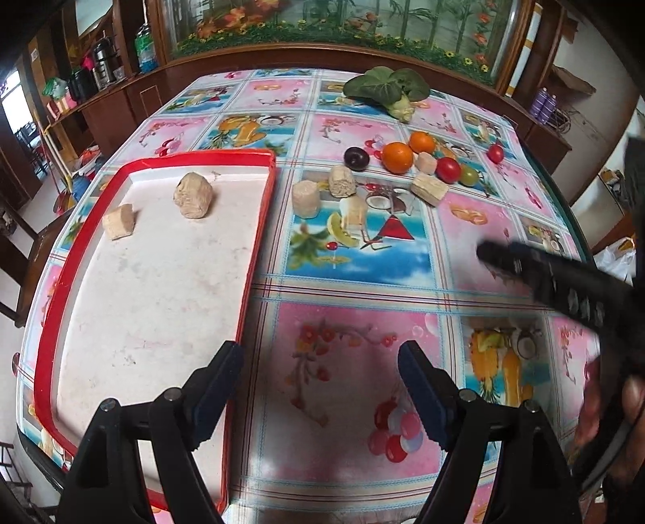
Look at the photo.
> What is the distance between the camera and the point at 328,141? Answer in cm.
27.0 cm.
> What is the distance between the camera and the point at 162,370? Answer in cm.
13.8 cm.
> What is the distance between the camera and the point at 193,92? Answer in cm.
35.0 cm.
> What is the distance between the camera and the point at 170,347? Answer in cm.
14.7 cm.
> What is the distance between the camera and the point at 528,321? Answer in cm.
17.6 cm.
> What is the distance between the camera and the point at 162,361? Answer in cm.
14.1 cm.
